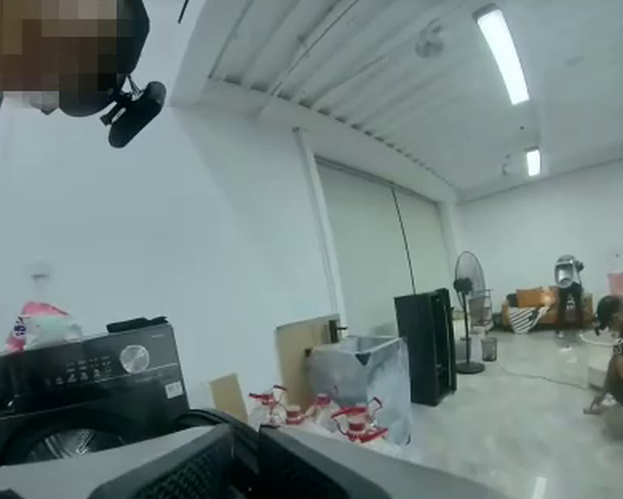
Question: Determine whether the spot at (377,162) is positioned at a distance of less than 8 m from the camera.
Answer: Yes

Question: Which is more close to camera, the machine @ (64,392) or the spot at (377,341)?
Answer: The machine @ (64,392)

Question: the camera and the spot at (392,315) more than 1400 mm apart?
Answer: Yes

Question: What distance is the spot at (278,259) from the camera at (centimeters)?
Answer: 178.6 cm

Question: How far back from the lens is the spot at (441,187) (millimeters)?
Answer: 4992 mm

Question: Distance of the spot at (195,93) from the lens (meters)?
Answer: 1.549 m

